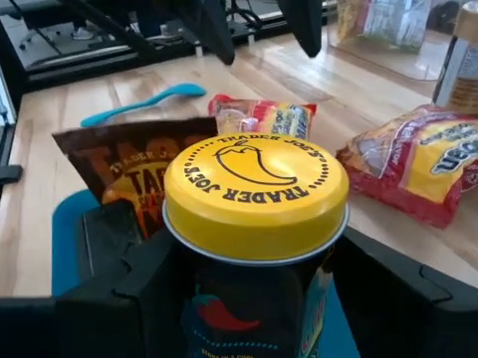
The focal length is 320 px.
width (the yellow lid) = 1.7 inches
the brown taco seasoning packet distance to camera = 6.3 inches
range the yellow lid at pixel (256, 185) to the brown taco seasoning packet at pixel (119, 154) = 4.1 inches
